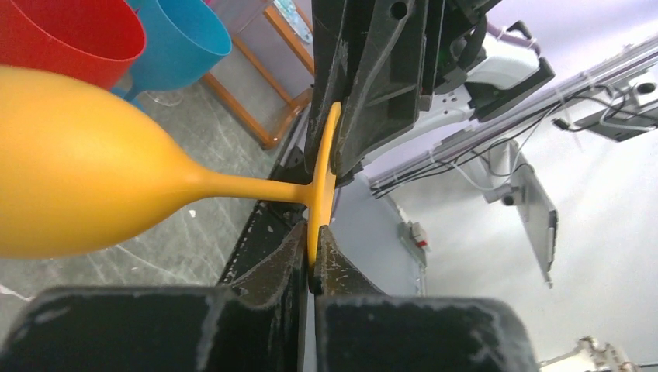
**Question:** How distant is the surface at (251,291) from the surface at (507,177) in inches? Number only.
**Answer:** 36.6

**Question:** Quick one: depth of the surface at (171,67) in inches? Number only.
**Answer:** 12.7

**Question:** Depth of the surface at (628,232) from the viewer in inches? Number only.
**Answer:** 44.3

**Question:** How do the surface at (507,177) and the surface at (274,67) compare, which is closer to the camera?
**Answer:** surface at (274,67)

**Question:** Estimate how far from the lens the surface at (251,291) is. Give it in inches. Number only.
**Answer:** 2.9

